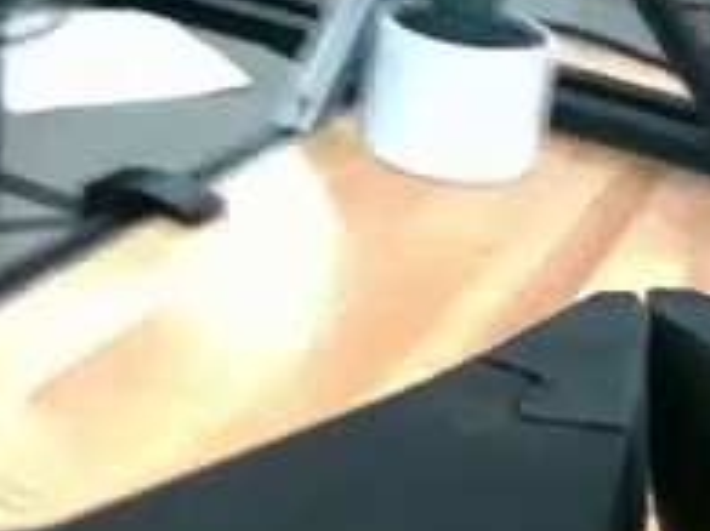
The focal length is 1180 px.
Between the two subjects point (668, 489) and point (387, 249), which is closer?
point (668, 489)

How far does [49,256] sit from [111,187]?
0.193ft

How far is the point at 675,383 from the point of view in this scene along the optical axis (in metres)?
0.090

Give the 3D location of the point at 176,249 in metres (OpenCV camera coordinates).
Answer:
(-0.073, -0.008, 0.515)

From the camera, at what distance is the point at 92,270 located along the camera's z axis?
492 mm

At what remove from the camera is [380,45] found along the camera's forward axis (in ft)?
2.021

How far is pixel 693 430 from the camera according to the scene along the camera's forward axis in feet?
0.280

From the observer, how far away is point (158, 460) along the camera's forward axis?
0.393 metres

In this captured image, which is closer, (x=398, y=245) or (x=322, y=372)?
(x=322, y=372)

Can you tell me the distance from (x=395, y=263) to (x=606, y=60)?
32.8 cm

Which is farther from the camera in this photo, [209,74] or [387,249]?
[209,74]

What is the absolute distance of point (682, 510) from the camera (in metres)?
0.089

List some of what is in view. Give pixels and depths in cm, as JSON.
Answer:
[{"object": "white pot", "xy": [460, 107], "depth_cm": 59.5}]

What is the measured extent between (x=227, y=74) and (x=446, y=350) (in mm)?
317

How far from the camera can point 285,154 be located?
620mm

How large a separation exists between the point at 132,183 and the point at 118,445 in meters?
0.181

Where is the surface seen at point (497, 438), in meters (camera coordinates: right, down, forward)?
(0.008, 0.009, 0.065)

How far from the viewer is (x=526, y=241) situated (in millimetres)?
560
